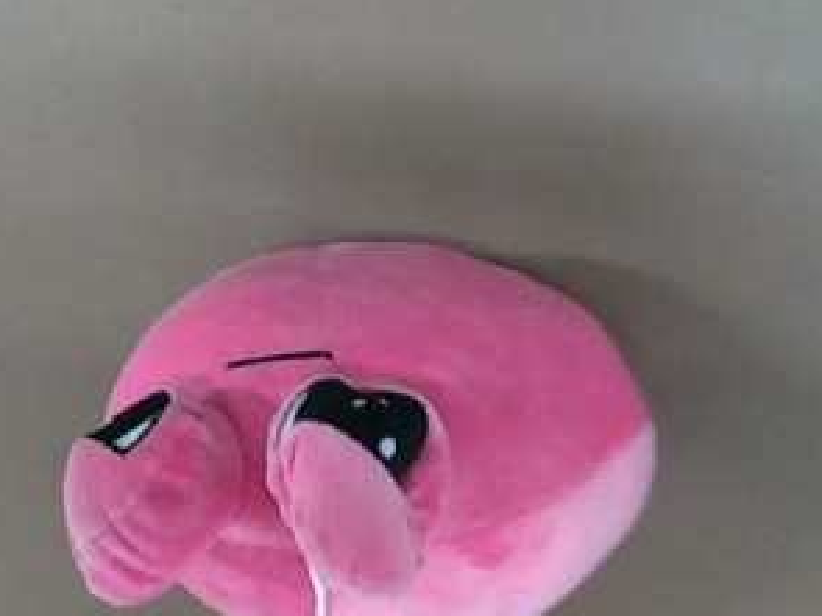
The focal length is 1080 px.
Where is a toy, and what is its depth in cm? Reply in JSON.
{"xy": [374, 450], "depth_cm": 26.0}
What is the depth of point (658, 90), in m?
0.379
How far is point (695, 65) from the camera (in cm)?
37.3
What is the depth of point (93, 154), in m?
0.460
